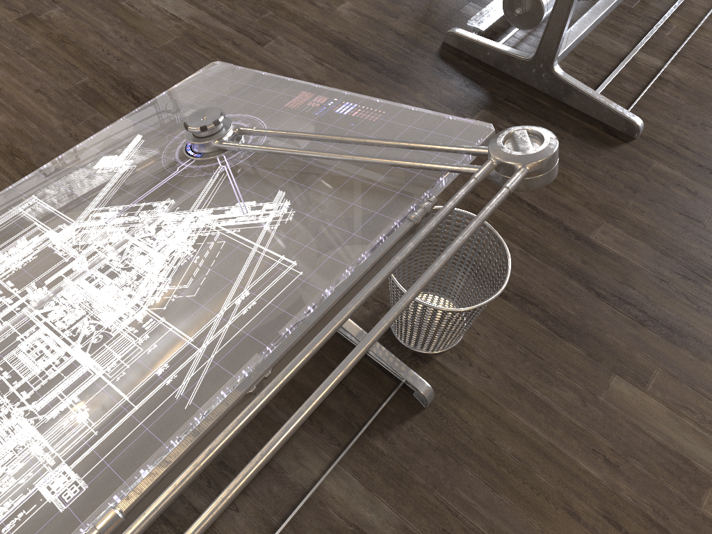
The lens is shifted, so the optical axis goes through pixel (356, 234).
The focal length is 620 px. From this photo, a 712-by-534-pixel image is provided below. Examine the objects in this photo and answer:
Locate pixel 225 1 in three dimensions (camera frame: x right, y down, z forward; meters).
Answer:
(-0.64, -1.15, 3.02)

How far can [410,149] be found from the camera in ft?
3.93

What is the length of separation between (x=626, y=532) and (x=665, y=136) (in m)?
1.64

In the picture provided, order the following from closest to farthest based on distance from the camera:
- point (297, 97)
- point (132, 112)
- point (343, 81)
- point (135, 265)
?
point (135, 265) < point (297, 97) < point (132, 112) < point (343, 81)

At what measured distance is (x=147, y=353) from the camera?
3.11 ft

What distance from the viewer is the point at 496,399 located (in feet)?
6.05

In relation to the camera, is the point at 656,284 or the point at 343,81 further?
the point at 343,81

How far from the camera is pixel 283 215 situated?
1.15 meters

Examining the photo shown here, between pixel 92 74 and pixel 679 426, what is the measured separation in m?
2.57

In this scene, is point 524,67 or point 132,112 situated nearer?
point 132,112

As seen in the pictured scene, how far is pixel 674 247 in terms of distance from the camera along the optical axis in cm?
223

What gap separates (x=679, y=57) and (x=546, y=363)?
187cm

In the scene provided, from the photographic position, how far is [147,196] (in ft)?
4.22

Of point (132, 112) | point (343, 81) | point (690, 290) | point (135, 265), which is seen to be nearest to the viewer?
point (135, 265)

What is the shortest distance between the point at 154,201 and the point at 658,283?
1718mm

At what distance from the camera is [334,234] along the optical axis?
107 cm

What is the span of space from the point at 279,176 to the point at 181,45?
6.02 ft

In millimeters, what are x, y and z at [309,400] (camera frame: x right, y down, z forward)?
(-57, 203, 754)

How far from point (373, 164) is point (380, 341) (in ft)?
2.91

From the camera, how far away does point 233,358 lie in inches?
35.7

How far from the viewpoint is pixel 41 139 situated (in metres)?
2.39

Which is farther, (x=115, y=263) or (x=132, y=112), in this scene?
(x=132, y=112)

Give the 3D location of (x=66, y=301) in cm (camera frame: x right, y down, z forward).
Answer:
(-51, 12, 108)
